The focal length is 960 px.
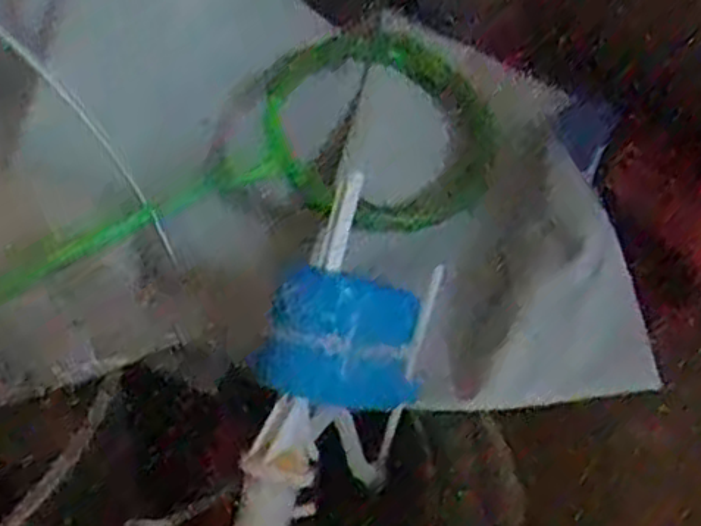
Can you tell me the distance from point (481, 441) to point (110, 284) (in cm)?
21.6

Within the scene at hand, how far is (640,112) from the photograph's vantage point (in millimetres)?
546

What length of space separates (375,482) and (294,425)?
7.7cm

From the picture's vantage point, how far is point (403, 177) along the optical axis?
0.634 metres

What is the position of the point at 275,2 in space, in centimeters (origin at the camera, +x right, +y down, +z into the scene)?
(-5.5, -19.2, 70.2)

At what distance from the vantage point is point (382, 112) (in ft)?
2.165

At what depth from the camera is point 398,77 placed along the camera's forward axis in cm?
66.6

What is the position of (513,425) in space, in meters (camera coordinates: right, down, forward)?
(0.087, 0.086, 0.514)

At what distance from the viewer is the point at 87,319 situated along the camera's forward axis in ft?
1.637

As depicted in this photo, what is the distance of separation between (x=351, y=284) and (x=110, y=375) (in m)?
0.126

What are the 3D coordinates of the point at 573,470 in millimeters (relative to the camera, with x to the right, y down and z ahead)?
(115, 107, 500)

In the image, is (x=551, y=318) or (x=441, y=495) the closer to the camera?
(x=441, y=495)

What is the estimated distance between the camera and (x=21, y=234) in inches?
21.87

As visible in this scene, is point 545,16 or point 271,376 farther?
point 545,16

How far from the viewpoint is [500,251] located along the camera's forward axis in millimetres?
599

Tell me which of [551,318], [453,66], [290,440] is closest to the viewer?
[290,440]

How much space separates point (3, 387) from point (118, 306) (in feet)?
0.240

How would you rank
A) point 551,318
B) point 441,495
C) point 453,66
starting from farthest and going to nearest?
point 453,66 > point 551,318 > point 441,495

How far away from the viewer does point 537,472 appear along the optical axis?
51.4 cm

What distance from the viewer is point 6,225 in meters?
0.571

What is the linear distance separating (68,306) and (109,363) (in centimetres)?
5.1

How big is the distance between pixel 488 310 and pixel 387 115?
0.496 ft
